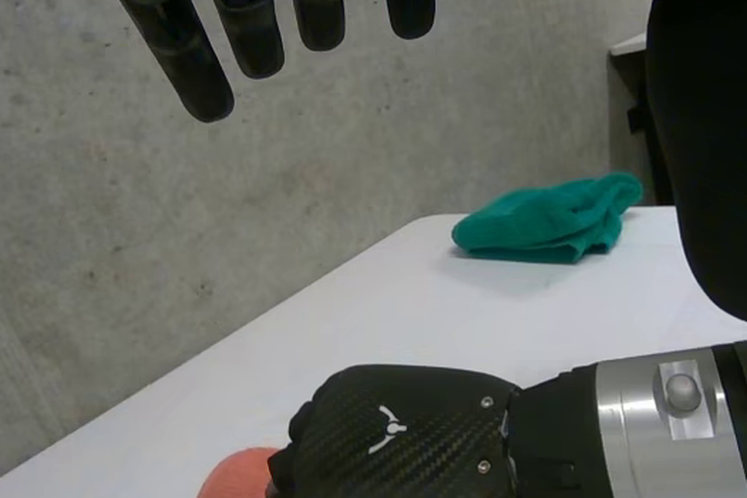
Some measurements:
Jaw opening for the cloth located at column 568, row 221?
91 mm.
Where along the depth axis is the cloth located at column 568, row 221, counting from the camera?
627 mm.
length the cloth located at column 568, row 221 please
219 mm.
